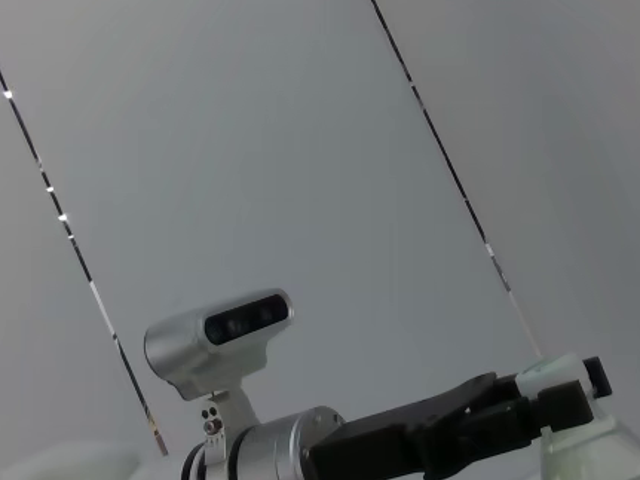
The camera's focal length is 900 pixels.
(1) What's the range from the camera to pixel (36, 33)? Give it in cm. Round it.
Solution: 92 centimetres
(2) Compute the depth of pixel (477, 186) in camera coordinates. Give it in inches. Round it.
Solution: 39 inches
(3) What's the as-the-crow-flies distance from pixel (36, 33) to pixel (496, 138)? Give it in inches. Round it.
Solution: 19 inches
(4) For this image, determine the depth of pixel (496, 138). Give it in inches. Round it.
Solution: 36 inches
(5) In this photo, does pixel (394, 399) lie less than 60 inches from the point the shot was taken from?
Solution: yes
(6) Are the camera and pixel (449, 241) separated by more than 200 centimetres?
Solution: no
